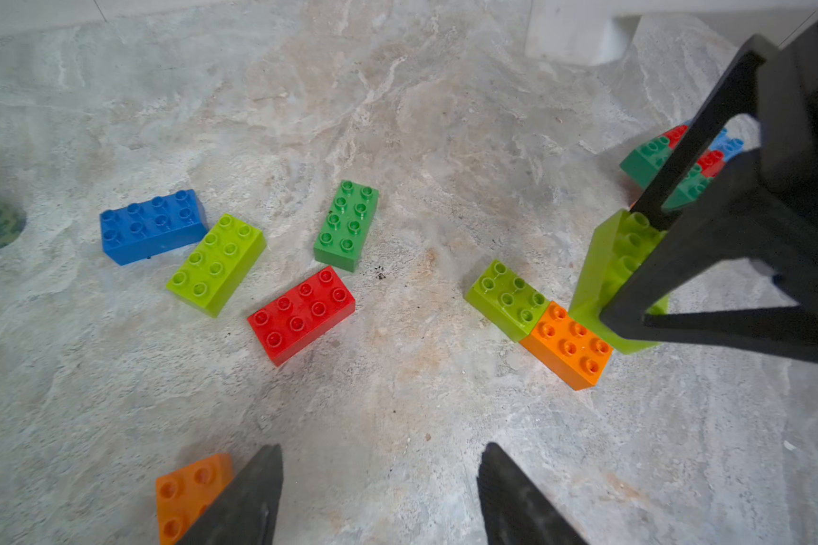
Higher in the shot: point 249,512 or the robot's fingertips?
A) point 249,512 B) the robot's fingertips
B)
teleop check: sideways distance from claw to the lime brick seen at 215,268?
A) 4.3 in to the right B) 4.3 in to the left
B)
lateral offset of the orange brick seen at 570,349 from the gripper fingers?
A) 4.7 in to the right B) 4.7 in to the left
A)
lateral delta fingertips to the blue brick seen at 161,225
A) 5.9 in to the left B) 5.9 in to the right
A)
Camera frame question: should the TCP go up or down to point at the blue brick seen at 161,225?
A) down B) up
B)
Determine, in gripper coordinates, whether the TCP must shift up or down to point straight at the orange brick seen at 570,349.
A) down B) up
A)
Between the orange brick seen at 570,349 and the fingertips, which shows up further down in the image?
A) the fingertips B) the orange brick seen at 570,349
A)
